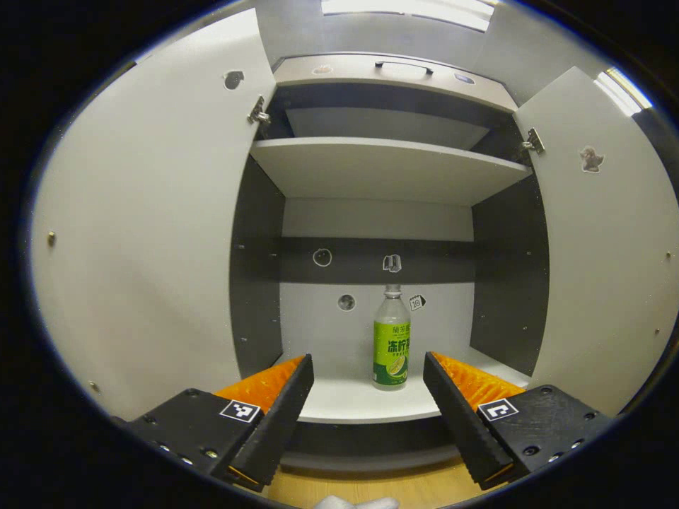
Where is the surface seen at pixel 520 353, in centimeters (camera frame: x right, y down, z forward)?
(31.8, 20.6, 27.2)

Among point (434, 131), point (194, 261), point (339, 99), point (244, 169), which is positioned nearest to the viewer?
point (194, 261)

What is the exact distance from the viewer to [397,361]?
0.312 meters

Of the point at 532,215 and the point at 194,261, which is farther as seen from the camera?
the point at 532,215

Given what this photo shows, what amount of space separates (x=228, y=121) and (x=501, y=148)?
48.7cm

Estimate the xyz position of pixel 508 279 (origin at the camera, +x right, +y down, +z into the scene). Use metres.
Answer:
(0.324, 0.056, 0.346)

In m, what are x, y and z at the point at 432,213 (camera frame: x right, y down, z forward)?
(0.219, -0.113, 0.496)

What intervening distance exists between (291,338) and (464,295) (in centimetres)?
42.5

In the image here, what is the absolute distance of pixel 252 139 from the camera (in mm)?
261

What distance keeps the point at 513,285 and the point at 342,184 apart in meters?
0.407

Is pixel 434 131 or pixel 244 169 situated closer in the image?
pixel 244 169

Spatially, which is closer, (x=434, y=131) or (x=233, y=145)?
(x=233, y=145)

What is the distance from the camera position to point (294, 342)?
1.555 feet

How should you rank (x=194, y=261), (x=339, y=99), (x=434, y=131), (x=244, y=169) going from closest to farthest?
(x=194, y=261) → (x=244, y=169) → (x=339, y=99) → (x=434, y=131)

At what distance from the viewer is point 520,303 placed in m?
0.302

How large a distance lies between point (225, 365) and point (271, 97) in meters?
0.439

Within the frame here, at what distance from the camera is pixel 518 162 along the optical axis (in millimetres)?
285

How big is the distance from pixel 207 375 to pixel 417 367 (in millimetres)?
403

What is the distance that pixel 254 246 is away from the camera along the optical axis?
0.348 metres

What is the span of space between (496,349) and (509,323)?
8.5 cm

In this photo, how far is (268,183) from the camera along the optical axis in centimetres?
39.3

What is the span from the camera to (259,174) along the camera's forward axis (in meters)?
0.342

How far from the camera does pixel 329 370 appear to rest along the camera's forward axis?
1.330ft
